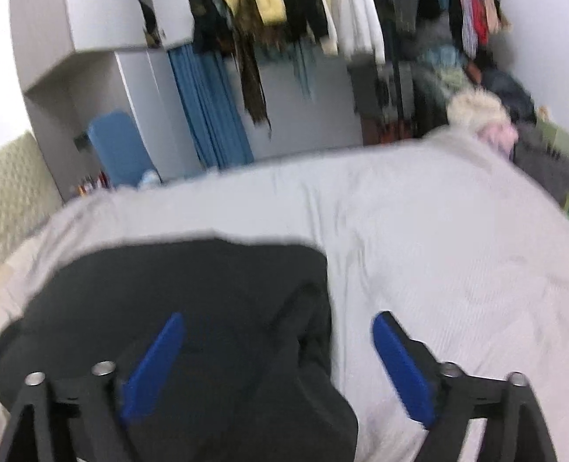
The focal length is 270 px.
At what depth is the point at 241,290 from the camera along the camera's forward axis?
0.871 ft

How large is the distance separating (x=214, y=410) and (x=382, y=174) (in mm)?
689

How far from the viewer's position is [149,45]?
1390mm

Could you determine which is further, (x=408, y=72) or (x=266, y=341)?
(x=408, y=72)

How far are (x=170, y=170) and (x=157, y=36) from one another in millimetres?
1129

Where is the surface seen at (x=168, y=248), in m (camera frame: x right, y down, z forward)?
(-0.139, 0.021, 0.304)

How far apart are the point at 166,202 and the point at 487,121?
169.6cm

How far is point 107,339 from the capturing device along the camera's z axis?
0.683ft

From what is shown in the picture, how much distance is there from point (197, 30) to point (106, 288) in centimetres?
180.9

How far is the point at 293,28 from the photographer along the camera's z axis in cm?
108.3

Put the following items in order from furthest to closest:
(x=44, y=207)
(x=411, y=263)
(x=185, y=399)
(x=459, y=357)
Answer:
(x=44, y=207) > (x=411, y=263) > (x=459, y=357) > (x=185, y=399)

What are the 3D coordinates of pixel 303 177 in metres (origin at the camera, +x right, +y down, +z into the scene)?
(0.055, -0.155, 0.762)

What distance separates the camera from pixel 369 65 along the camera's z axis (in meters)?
1.508

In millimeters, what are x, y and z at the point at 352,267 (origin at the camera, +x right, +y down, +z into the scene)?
(115, 61, 443)

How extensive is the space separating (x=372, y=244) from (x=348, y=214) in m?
0.112

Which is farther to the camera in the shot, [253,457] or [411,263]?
[411,263]

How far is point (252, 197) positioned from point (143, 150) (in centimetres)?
99.1

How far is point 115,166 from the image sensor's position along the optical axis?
1.097 metres

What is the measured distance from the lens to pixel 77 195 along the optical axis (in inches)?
49.67

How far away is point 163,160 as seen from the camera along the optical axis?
158.5cm

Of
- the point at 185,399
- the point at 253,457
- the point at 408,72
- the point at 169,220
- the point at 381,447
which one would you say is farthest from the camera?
the point at 408,72

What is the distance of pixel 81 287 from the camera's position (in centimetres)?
26.9

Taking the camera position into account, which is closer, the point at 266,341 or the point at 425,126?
the point at 266,341
